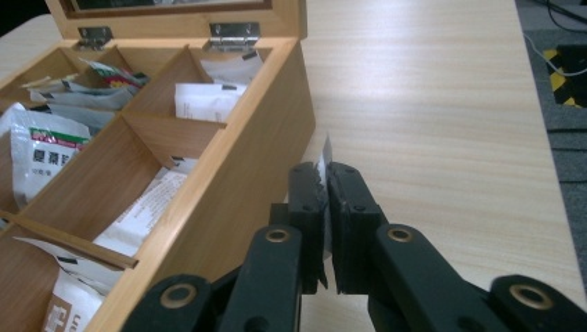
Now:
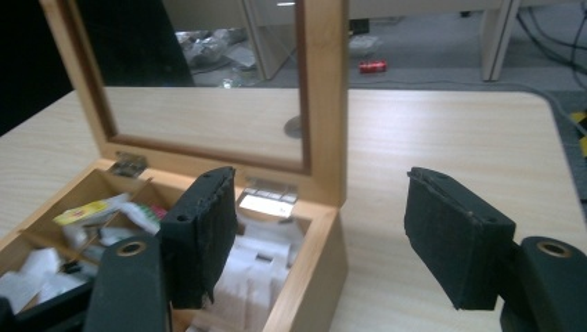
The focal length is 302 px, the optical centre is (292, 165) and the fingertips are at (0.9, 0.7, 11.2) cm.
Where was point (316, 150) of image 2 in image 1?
out of view
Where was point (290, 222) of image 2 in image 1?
[252, 56]
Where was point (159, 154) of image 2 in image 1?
[122, 20]
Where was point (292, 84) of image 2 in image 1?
out of view
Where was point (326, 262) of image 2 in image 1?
[286, 82]
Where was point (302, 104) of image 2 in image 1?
out of view
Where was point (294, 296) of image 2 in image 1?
[253, 99]
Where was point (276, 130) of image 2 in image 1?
out of view
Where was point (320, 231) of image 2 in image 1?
[279, 54]
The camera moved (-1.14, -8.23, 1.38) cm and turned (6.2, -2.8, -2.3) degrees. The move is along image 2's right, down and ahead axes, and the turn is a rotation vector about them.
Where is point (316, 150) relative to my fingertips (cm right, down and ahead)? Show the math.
Match in image 1: out of view, so can't triangulate
Depth ≈ 16.9 cm
Right of the camera = (x - centre x) × depth / focal length = (316 - 292) × 16.9 / 302 = 1.3 cm
Down from the camera = (y - centre y) × depth / focal length = (150 - 165) × 16.9 / 302 = -0.8 cm
From the fingertips = (right, down, depth) - fingertips = (1.3, -0.8, 16.9) - (0.9, 0.7, 11.2) = (0.4, -1.5, 5.7) cm
Between the fingers? no
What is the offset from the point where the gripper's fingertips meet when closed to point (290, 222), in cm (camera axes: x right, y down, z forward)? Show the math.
Match in image 1: (252, 56)
Lens distortion: small
Without the rotation = (252, 56) rotated by (-6.2, 2.8, 2.3) degrees = (272, 91)
Parallax in y = 91 - 222 = -131 px
Pixels from centre = 91 - 165 = -74 px
Depth = (focal length × move down - pixels from centre × move ahead) / parallax = (302 × (-8.23) - (-74) × 1.38) / (-131) = (-2485.46 - (-102.12)) / (-131) = -2383.34 / (-131) = 18.2 cm
Right of the camera = (x - centre x) × depth / focal length = (290 - 292) × 18.2 / 302 = -0.1 cm
Down from the camera = (y - centre y) × depth / focal length = (222 - 165) × 18.2 / 302 = 3.4 cm
From the fingertips = (right, down, depth) - fingertips = (-0.1, 3.4, 18.2) - (0.9, 0.7, 11.2) = (-1.0, 2.7, 7.0) cm
Between the fingers? no
